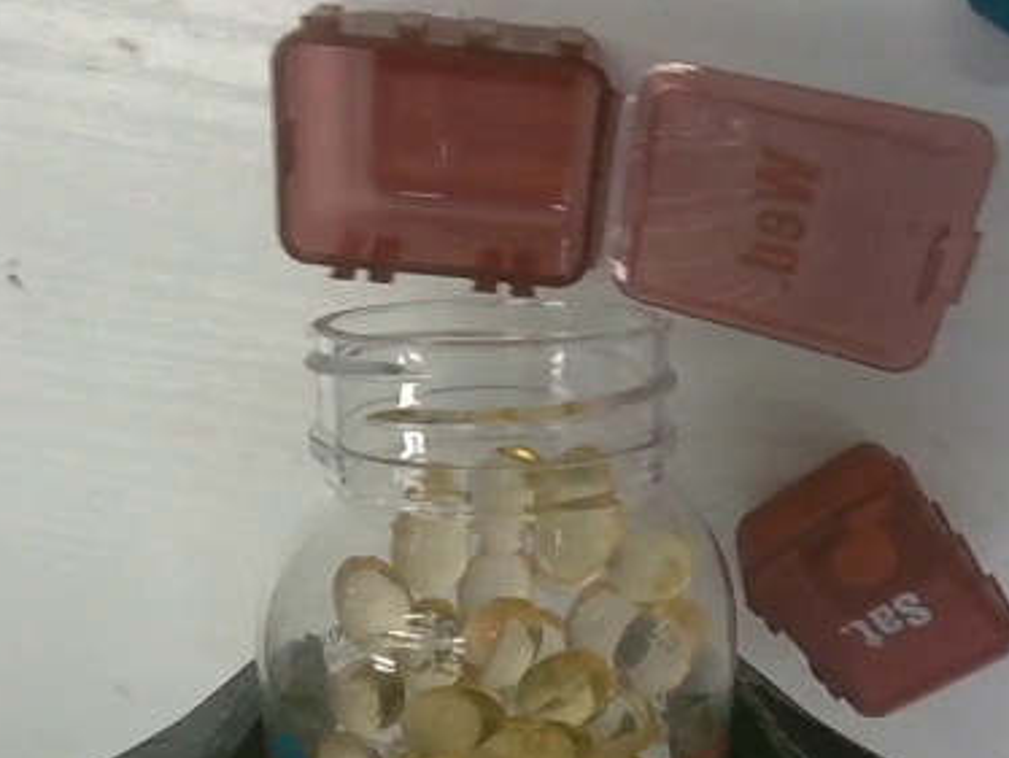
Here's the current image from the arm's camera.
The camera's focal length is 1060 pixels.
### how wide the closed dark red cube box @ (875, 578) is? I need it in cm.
The closed dark red cube box @ (875, 578) has a width of 2.8 cm.

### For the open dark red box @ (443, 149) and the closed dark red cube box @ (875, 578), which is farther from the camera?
Ranking the open dark red box @ (443, 149) and the closed dark red cube box @ (875, 578) by depth, the farther comes out as the closed dark red cube box.

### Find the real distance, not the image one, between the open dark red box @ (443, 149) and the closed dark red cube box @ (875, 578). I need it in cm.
A straight line from the open dark red box @ (443, 149) to the closed dark red cube box @ (875, 578) would be 8.4 cm long.

